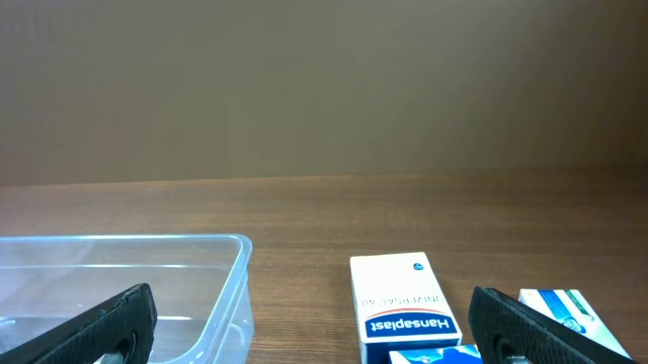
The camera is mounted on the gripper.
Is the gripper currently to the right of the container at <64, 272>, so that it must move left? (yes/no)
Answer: Yes
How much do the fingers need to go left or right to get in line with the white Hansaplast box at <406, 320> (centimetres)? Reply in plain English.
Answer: With respect to the gripper tips, the lateral displacement of the white Hansaplast box at <406, 320> is 7.1 centimetres to the right.
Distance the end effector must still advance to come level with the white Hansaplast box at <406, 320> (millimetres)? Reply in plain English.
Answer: The along-axis distance from the fingertips to the white Hansaplast box at <406, 320> works out to 129 millimetres.
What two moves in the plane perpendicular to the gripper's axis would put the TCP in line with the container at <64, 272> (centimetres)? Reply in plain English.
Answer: The alignment correction needed for the container at <64, 272> in the gripper frame is 25.3 centimetres to the left and 14.3 centimetres down.
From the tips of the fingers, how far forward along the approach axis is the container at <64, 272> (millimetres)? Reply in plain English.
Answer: Along the tool axis, the container at <64, 272> sits beyond the tool tip by 179 millimetres.
